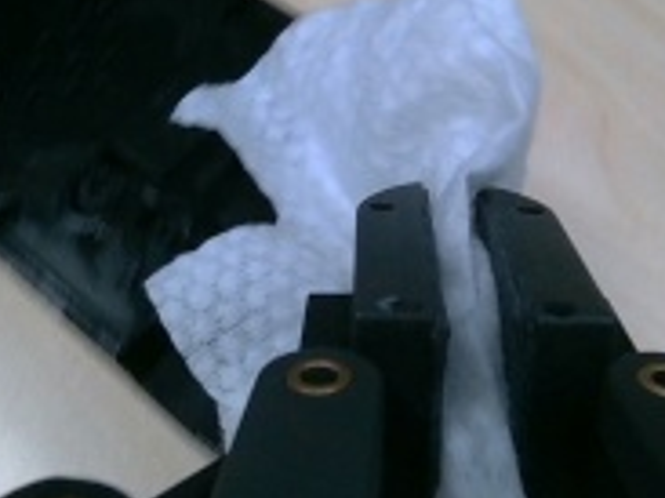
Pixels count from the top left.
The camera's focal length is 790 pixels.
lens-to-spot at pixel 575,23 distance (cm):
19
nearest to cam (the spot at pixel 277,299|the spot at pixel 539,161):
spot at pixel 277,299
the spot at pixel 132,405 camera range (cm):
14
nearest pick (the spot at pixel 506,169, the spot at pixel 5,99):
spot at pixel 506,169
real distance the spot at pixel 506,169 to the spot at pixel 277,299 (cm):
3
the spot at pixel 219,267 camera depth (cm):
10
